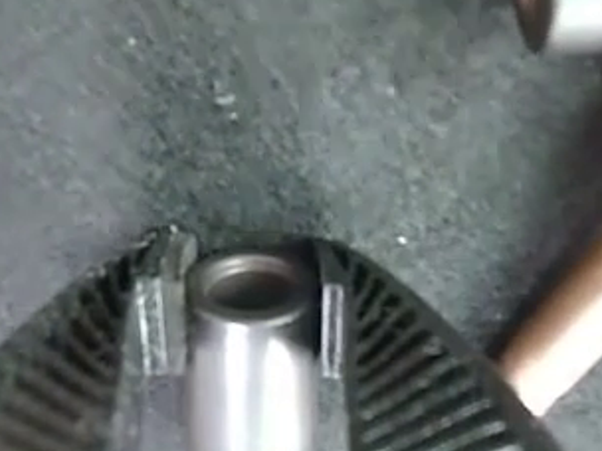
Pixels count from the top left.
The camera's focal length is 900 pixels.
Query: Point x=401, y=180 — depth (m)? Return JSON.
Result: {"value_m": 0.141}
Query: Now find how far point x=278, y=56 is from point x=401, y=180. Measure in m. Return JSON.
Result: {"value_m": 0.029}
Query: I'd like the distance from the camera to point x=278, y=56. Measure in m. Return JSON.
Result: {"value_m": 0.128}
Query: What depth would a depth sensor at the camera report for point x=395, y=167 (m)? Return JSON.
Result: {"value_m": 0.140}
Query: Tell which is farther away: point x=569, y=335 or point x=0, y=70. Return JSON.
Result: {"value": "point x=569, y=335"}
